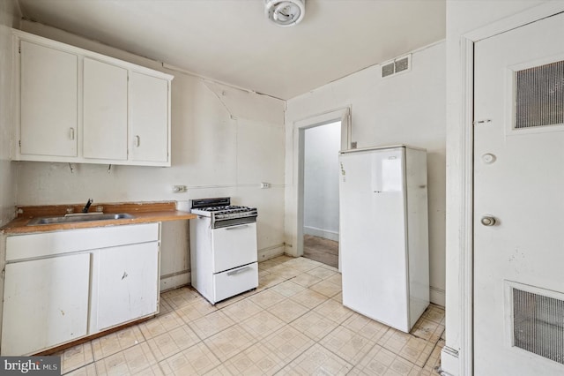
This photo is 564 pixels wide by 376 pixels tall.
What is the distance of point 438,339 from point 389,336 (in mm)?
378

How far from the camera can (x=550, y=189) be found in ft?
3.82

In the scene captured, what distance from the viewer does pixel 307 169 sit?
539cm

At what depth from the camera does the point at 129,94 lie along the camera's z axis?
2.14 metres

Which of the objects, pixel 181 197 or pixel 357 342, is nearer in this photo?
pixel 357 342

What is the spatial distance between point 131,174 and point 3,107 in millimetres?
1053

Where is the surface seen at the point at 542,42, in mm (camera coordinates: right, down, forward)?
(1414, -787, 1188)

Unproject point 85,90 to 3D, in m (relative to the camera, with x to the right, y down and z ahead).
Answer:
(-1.72, -0.85, 1.91)

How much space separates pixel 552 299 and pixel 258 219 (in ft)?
10.0

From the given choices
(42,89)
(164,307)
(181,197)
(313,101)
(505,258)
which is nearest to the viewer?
(505,258)

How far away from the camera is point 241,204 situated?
341cm

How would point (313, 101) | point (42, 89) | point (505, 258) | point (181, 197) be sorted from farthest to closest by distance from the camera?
point (313, 101) > point (181, 197) > point (42, 89) > point (505, 258)

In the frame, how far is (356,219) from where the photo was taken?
215 centimetres

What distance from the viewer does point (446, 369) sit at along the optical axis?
4.79 ft

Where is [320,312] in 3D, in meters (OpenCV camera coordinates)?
(0.38, 1.25, 2.19)

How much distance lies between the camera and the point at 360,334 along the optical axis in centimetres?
187

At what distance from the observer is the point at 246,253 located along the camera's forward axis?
2.57m

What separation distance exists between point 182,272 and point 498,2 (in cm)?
367

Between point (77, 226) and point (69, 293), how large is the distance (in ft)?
1.66

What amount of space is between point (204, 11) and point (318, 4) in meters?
0.94

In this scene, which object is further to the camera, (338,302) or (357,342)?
(338,302)

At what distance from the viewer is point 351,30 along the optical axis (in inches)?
81.0

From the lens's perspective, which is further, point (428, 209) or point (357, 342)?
point (428, 209)
